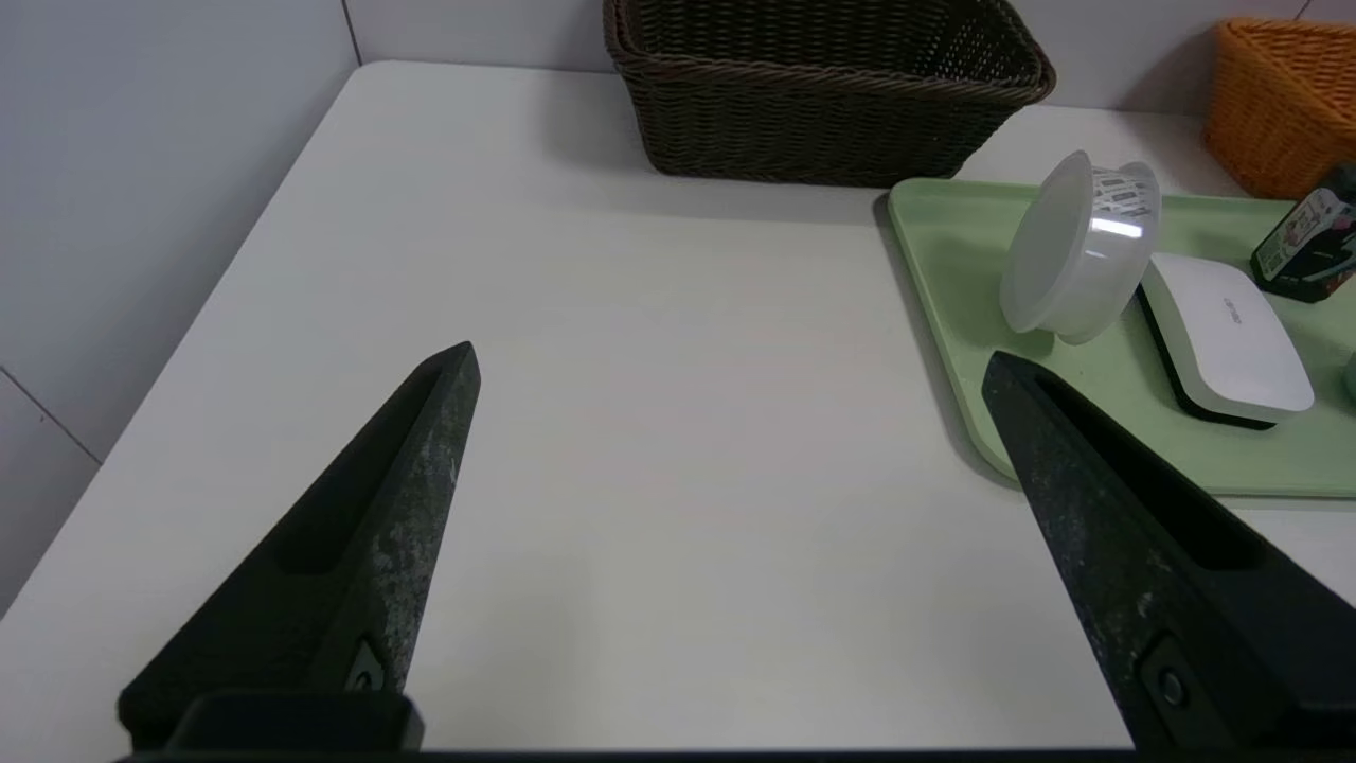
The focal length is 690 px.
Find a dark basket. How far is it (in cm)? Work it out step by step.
Location: (798, 91)
Edges: (630, 93), (1048, 93)
Size in the image = 1048 − 630 = 418 px
Real size ≈ 26.3 cm
Depth = focal length × real size ÷ size in the image = 690 × 26.3 ÷ 418 = 43.4 cm
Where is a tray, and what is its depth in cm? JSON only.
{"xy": [953, 215], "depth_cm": 49.2}
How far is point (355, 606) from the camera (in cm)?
7.2
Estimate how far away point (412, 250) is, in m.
0.428
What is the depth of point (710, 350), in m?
0.389
